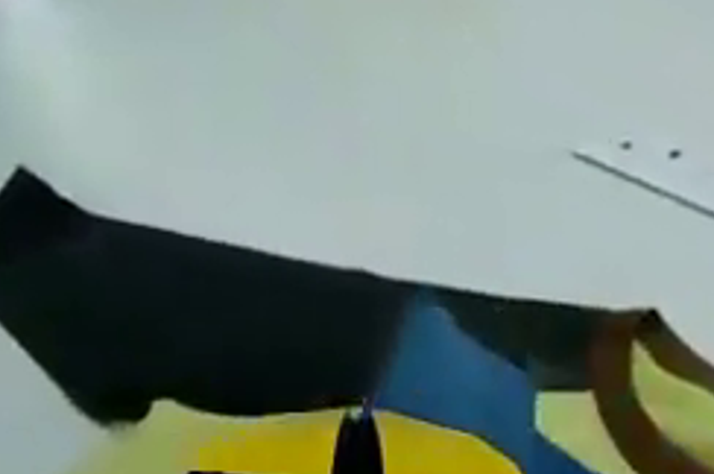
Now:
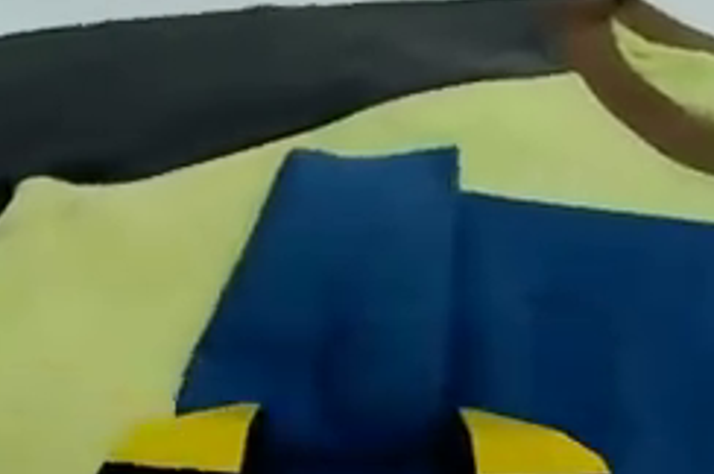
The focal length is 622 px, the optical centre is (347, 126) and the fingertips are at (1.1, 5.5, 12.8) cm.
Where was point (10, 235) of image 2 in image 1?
[141, 439]
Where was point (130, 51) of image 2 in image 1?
[240, 278]
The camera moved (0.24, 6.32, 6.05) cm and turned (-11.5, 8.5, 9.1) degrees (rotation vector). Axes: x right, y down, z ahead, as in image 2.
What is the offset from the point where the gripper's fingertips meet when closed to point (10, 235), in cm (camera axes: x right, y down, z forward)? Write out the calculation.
In image 1: (141, 439)
Lens distortion: too large to triangulate
Estimated depth ≈ 16.7 cm
Right of the camera ≈ -10.2 cm
Down from the camera ≈ 3.3 cm
From the fingertips = (right, down, depth) - fingertips = (-10.2, 3.3, 16.7) - (1.1, 5.5, 12.8) = (-11.3, -2.2, 3.9) cm
If I closed now, would that point be between the fingertips? no
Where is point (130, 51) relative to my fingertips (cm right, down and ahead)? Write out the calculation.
In image 1: (240, 278)
Lens distortion: too large to triangulate
Estimated depth ≈ 26.2 cm
Right of the camera ≈ -9.6 cm
Down from the camera ≈ -3.3 cm
From the fingertips = (right, down, depth) - fingertips = (-9.6, -3.3, 26.2) - (1.1, 5.5, 12.8) = (-10.7, -8.8, 13.4) cm
If I closed now, would that point be between the fingertips? no
